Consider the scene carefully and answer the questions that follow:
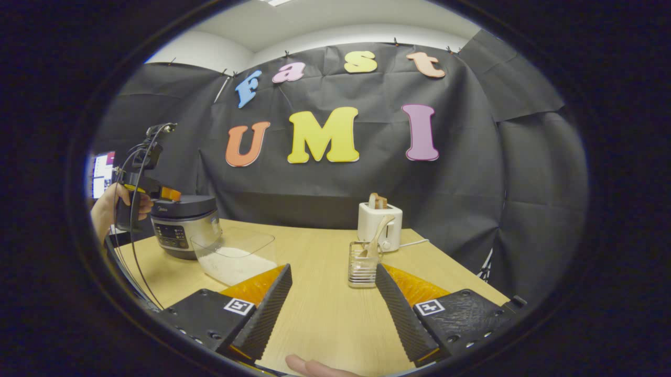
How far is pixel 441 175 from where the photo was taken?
65.3 cm

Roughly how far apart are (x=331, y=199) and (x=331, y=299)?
0.544m

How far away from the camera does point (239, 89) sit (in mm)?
873

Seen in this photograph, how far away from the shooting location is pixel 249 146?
869 millimetres

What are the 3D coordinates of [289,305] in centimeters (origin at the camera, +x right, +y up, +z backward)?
(-8.4, -22.6, -27.7)

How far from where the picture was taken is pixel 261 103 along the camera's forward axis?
0.837 metres

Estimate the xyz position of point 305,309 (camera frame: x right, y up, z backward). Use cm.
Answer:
(-5.1, -22.8, -26.8)

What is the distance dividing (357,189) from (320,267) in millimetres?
432

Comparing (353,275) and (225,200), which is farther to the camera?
(225,200)

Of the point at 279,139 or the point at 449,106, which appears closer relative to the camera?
the point at 449,106

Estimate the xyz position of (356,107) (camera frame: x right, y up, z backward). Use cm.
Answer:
(11.9, 52.9, -69.8)

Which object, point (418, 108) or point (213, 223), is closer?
point (213, 223)

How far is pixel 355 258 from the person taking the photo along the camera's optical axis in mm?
361

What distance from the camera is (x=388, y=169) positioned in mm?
699

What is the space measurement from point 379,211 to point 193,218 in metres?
0.558

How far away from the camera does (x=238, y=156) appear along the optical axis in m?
0.884

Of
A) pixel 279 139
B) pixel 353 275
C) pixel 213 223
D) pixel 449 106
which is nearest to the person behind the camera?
pixel 353 275

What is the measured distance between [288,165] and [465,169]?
85.1 cm

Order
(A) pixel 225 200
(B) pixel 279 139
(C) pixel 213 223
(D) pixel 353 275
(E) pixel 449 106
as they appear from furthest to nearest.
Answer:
(A) pixel 225 200 > (B) pixel 279 139 > (E) pixel 449 106 > (C) pixel 213 223 > (D) pixel 353 275

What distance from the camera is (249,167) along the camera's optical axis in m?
0.874

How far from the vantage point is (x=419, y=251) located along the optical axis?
0.540 metres

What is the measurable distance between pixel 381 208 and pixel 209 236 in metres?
0.586

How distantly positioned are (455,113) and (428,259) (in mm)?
751
